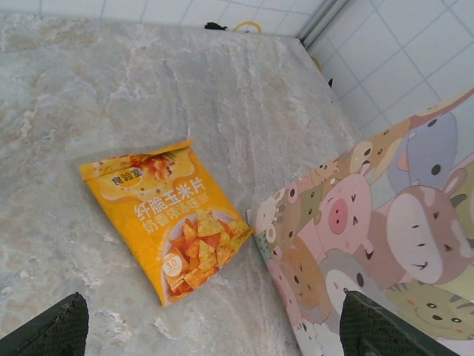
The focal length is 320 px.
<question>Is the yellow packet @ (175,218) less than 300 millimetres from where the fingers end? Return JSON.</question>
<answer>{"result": true}</answer>
